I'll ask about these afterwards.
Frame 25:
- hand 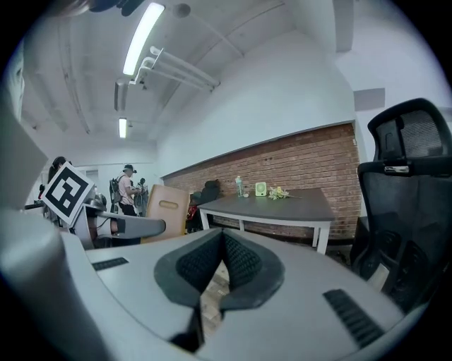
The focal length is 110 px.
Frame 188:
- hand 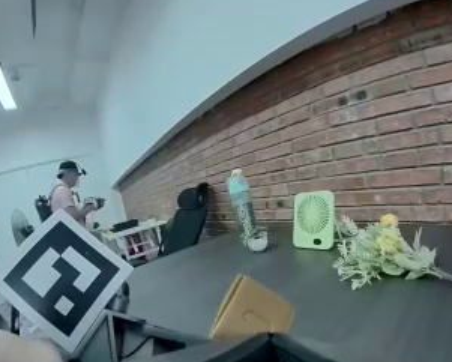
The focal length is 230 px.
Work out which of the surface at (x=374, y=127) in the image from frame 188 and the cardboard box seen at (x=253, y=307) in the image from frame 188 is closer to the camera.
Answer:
The cardboard box seen at (x=253, y=307) in the image from frame 188
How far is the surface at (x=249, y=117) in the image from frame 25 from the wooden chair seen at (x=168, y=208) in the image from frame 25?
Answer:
1.54 m
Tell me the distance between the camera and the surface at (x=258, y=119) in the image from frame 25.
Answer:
1.28 m
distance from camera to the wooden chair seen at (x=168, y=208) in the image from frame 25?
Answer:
0.18 m
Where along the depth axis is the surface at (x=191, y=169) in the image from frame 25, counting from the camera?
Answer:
2.64 m
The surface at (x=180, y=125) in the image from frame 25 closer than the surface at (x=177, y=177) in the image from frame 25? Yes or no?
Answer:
Yes
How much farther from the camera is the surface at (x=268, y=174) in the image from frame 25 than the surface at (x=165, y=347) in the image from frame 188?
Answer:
1.27 m
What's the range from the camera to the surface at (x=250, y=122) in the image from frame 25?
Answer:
1.36 m
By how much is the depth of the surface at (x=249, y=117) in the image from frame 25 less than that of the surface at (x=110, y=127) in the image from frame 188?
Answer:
1.94 m
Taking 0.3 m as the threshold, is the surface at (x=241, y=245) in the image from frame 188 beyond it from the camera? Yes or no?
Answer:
Yes
